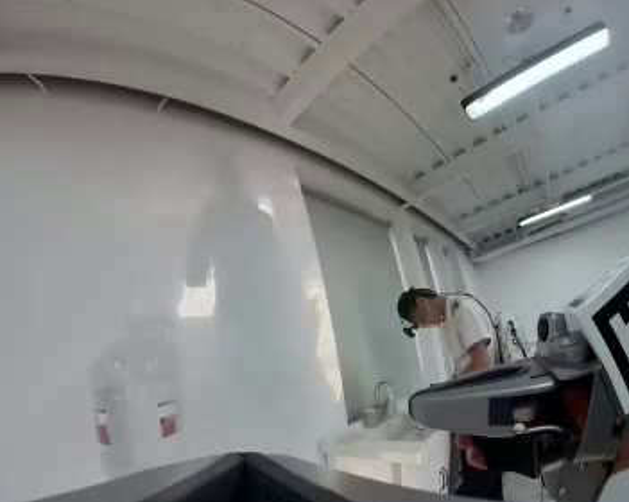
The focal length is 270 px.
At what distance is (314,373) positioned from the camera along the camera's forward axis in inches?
51.50

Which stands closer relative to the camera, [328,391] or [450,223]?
[328,391]

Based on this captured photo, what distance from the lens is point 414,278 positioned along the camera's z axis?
296.3 centimetres

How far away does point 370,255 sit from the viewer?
257.5 cm

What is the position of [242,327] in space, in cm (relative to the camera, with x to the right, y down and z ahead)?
(-30.9, 33.0, 112.4)

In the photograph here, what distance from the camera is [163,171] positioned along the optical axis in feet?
3.912

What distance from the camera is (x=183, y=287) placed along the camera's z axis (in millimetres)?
1006

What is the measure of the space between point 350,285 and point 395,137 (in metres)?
1.410

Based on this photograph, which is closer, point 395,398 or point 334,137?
point 395,398

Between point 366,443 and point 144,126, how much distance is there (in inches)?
76.80

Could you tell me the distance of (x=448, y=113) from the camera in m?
2.353

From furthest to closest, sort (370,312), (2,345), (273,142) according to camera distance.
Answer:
(370,312), (273,142), (2,345)

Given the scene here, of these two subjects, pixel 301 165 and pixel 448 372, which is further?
pixel 448 372

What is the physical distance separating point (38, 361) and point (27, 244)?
43.1 cm

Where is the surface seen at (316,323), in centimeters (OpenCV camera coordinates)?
(1.8, 39.4, 146.7)

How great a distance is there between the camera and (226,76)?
156.1cm

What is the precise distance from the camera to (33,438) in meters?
0.387

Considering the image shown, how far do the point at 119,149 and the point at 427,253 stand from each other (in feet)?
11.961

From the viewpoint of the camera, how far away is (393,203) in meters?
3.101

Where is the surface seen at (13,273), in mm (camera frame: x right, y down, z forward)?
(-981, 4, 559)

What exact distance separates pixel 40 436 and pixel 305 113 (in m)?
2.352

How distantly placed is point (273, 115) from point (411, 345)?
225.9 centimetres

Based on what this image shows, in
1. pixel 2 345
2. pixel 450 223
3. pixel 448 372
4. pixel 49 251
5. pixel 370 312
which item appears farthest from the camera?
pixel 450 223
